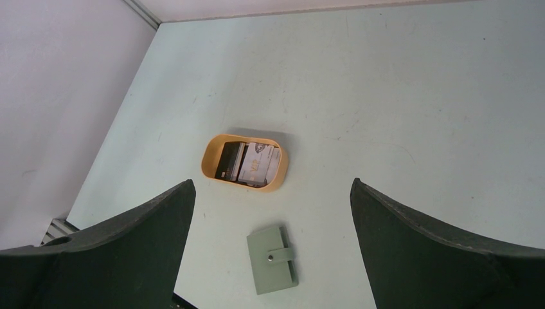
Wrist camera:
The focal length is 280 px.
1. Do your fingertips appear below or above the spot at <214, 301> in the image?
above
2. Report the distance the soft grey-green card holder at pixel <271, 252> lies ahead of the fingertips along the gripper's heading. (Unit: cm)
approximately 9.2 cm
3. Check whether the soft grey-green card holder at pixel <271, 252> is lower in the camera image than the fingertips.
yes
